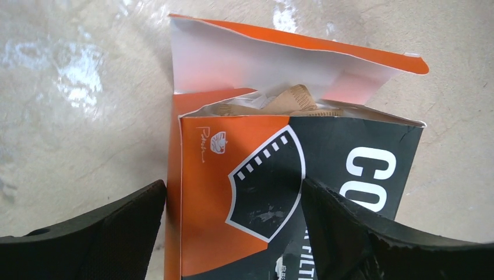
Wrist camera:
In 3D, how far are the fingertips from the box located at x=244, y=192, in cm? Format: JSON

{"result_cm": 1.4}

